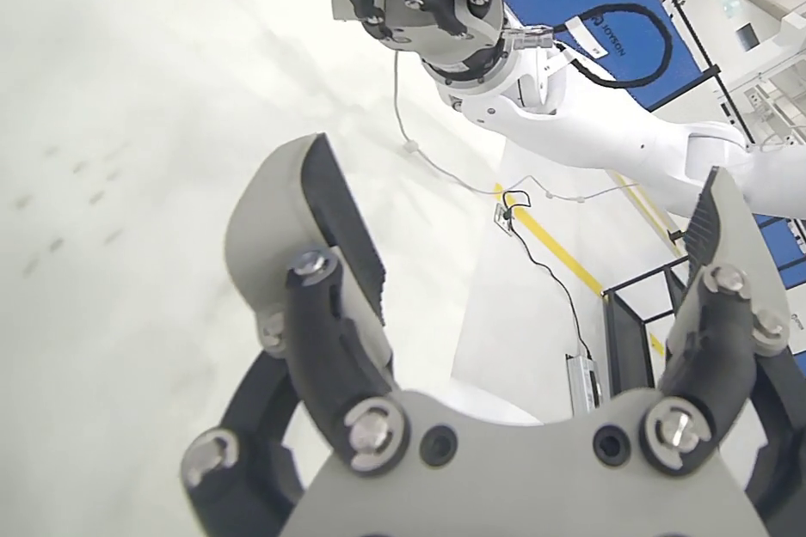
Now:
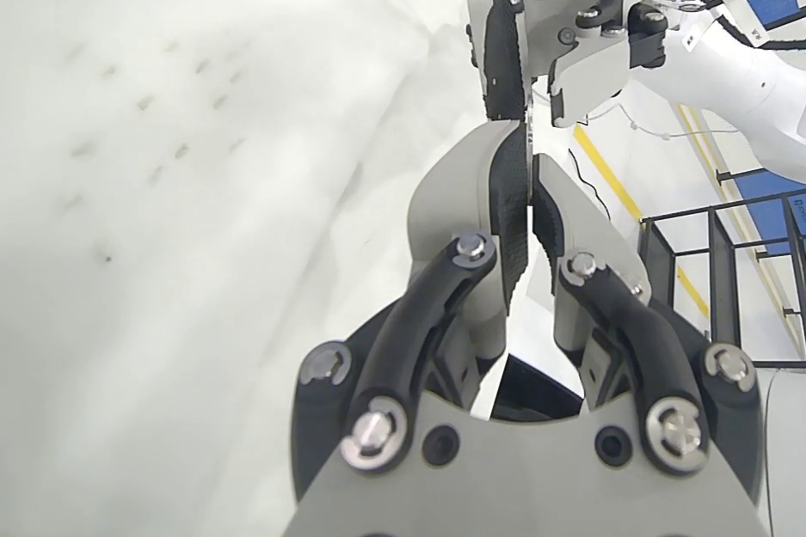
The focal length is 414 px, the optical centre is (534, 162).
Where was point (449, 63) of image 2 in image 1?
[345, 149]
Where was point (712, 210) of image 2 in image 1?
[668, 267]
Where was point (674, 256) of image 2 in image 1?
[644, 324]
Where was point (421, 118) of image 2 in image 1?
hidden
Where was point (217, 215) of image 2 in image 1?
[90, 303]
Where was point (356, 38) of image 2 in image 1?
[243, 133]
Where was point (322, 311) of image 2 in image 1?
[205, 397]
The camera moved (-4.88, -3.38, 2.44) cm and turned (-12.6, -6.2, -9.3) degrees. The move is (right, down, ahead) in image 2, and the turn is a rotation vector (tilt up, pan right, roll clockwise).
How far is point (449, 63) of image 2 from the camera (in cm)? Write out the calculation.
Match in image 1: (345, 149)
Lens distortion: small
Without the rotation = (345, 149) rotated by (12.6, 6.2, 9.3) degrees = (402, 31)
Parallax in x = 402 - 449 = -47 px
Pixels from centre = 402 - 534 = -132 px
Depth = (focal length * move right - pixels from centre * move ahead) / parallax = (414 * (-4.88) - (-132) * 2.44) / (-47) = (-2020.32 - (-322.08)) / (-47) = -1698.24 / (-47) = 36.1 cm
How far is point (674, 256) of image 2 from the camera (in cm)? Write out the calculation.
Match in image 1: (644, 324)
Lens distortion: small
Without the rotation = (644, 324) rotated by (12.6, 6.2, 9.3) degrees = (665, 248)
Parallax in x = 665 - 674 = -9 px, too small to triangulate
Estimated depth ≈ 249.3 cm
